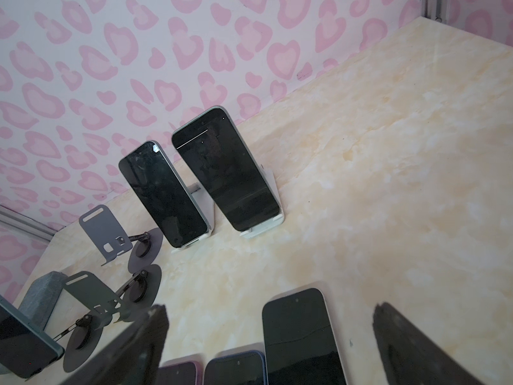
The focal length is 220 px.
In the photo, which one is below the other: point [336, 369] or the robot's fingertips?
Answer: In the photo, point [336, 369] is below the robot's fingertips.
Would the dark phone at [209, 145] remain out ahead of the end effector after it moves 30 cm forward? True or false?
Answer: false
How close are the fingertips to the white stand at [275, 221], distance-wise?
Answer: The separation between the fingertips and the white stand at [275, 221] measures 19.7 cm.
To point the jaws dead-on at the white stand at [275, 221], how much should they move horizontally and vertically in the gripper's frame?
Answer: The in-plane displacement from the gripper axis to the white stand at [275, 221] amounts to 0.8 cm to the right and 7.3 cm down.
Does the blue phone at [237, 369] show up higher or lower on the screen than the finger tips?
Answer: The blue phone at [237, 369] is lower in the shot.
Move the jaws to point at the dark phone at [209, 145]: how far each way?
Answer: Lining up the fingers on the dark phone at [209, 145] means moving them 6.8 cm to the left and 2.5 cm up.
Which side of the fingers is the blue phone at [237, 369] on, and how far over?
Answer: Measured sideways from the fingers, the position of the blue phone at [237, 369] is 3.2 cm to the left.
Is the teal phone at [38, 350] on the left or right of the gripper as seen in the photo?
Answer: Compared with the jaws, the teal phone at [38, 350] is off to the left.
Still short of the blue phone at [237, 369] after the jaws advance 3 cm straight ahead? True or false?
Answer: true
